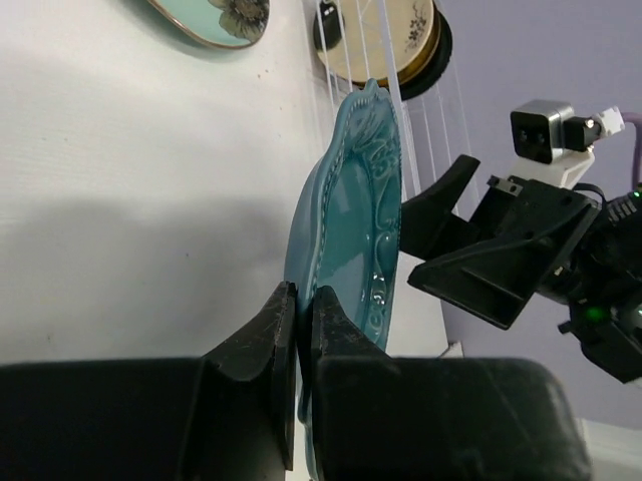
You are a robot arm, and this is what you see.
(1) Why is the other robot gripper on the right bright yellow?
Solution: It isn't yellow; it's mostly black.
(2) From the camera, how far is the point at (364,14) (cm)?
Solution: Approx. 50.1 cm.
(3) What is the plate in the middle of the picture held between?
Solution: The black gripper's fingers
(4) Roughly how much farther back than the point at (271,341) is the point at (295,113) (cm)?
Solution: Approx. 36.4 cm.
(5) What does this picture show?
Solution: A black gripper holds a teal plate with an ornate rim above a white surface, with a second robot gripper, a clear rack and other dishes nearby.
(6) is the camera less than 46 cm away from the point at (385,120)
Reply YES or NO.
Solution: YES.
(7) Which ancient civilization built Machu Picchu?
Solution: The Inca built Machu Picchu in the 15th century.
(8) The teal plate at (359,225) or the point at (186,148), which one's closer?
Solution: The teal plate at (359,225).
